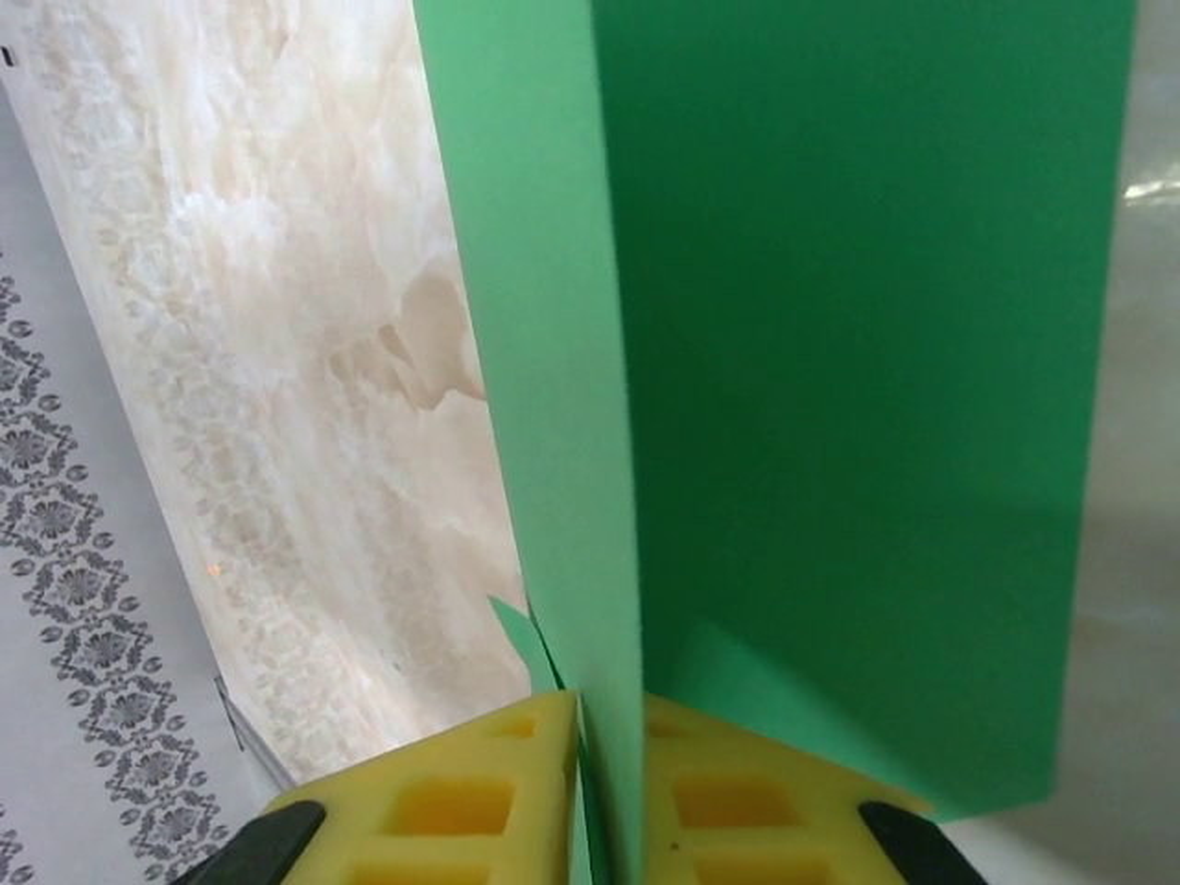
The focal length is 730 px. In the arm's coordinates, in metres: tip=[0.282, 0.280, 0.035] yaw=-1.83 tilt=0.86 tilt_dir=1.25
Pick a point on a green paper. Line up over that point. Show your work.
Green paper: at (849, 369)
Going straight down, the gripper lands at: (681, 669)
Error right in the image ≈ 0.018 m
Error up in the image ≈ 0.047 m
Image right, in the arm's axes = (cos(yaw), sin(yaw)) = (cos(-1.83), sin(-1.83)) = (-0.256, -0.967)
Image up, in the arm's axes = (-sin(yaw), cos(yaw)) = (0.967, -0.256)
Move = error right × image right + error up × image up = 0.018 × (-0.256, -0.967) + 0.047 × (0.967, -0.256) = (0.041, -0.029) m
New position = tip + move = (0.282, 0.280) + (0.041, -0.029) = (0.323, 0.251) m
Length of the move = √(0.041² + (-0.029)²) = 0.050 m
Lined up to begin with (within 0.02 m)? 0.050 ≥ 0.02, so no
